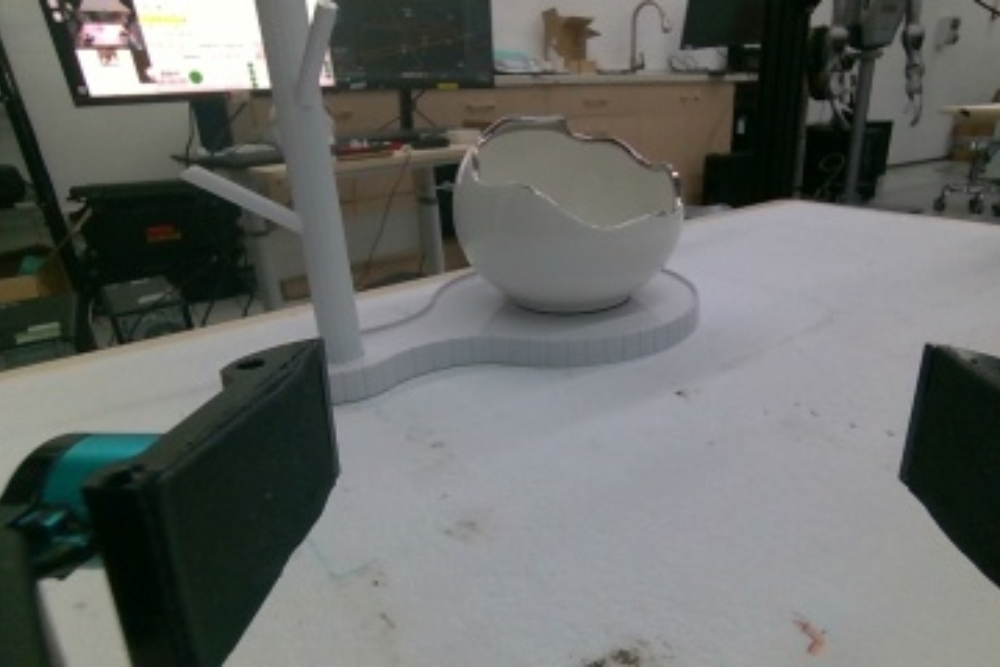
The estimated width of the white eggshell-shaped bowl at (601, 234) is 0.125 m.
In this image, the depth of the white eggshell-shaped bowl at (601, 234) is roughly 0.309 m.
